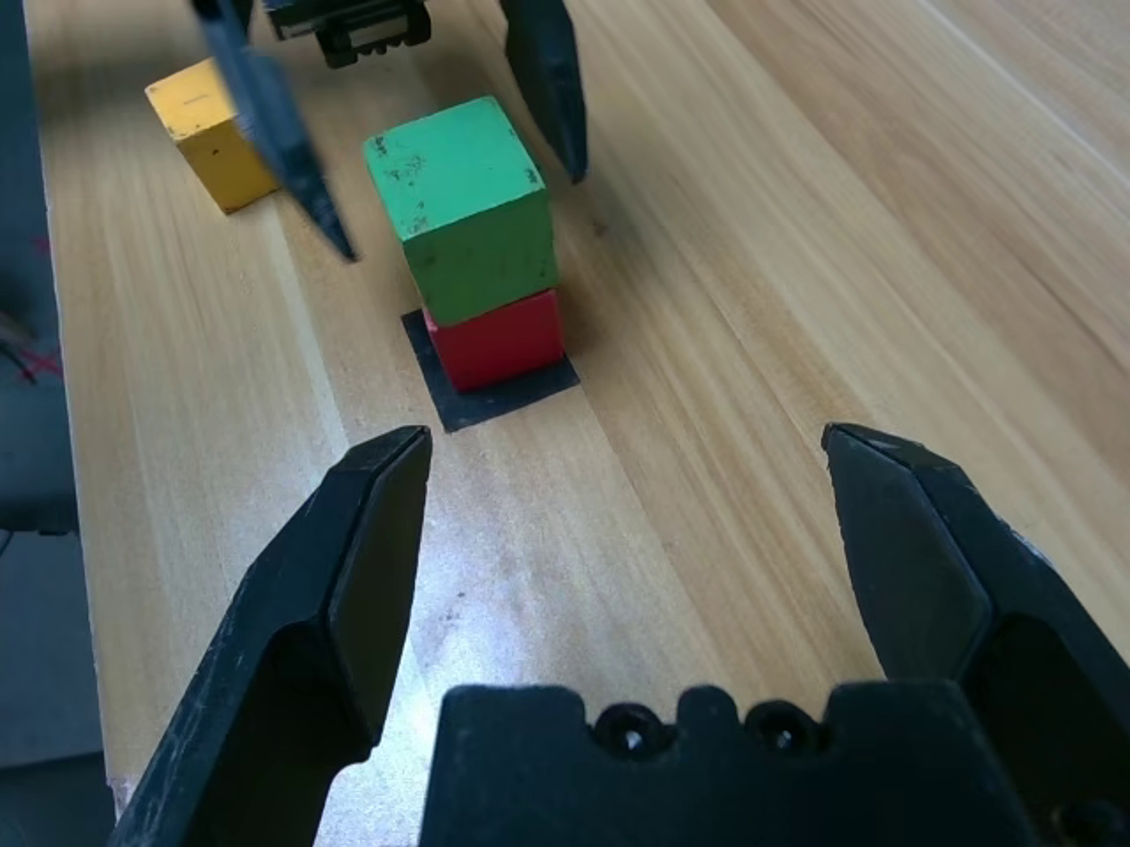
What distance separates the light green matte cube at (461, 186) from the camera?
18.0 cm
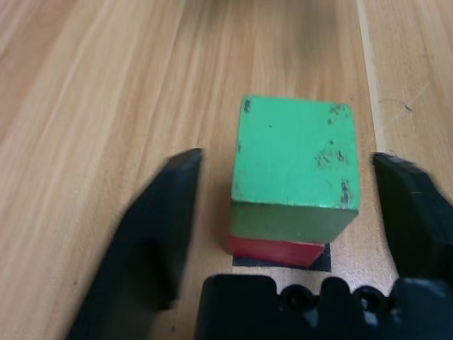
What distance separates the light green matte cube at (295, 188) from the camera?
10.4 cm
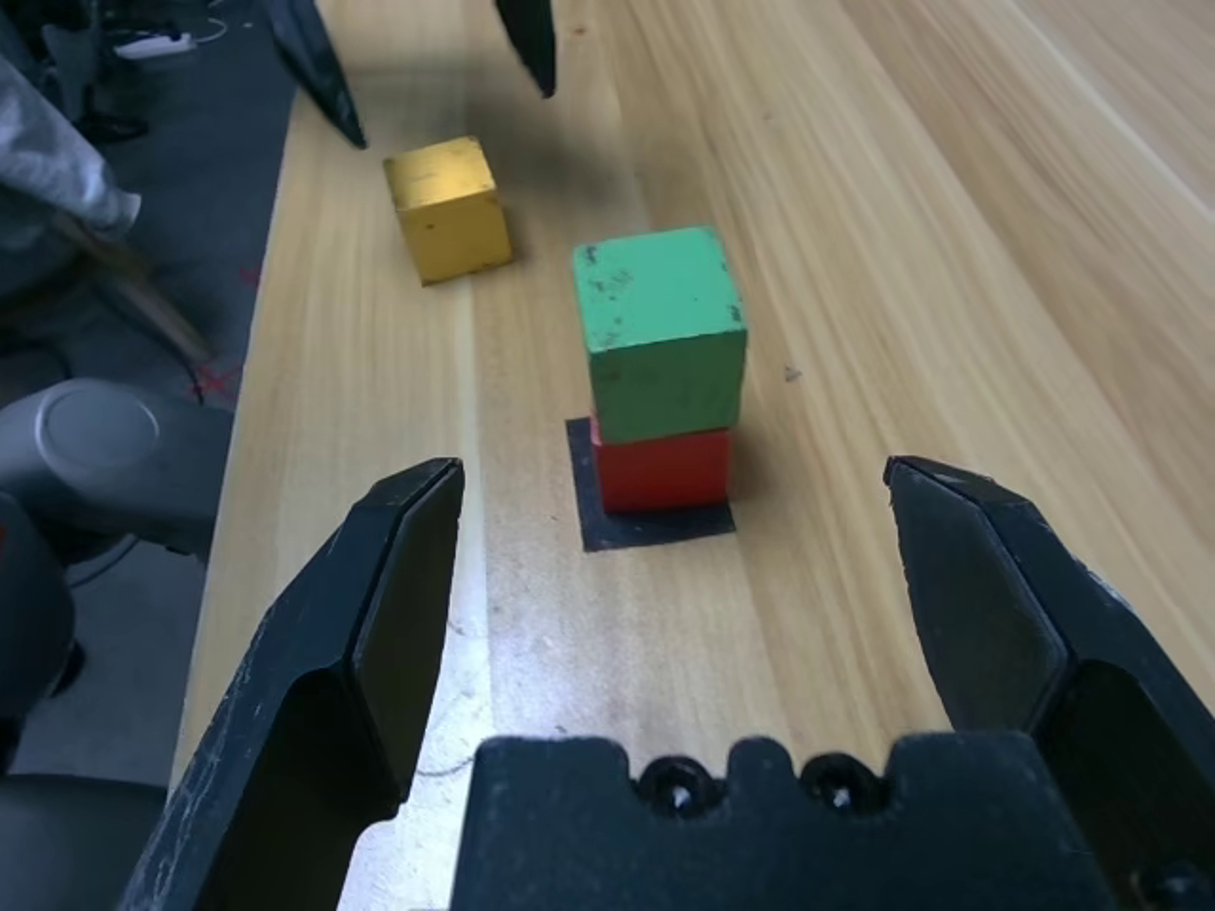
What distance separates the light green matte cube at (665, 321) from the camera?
18.6 cm
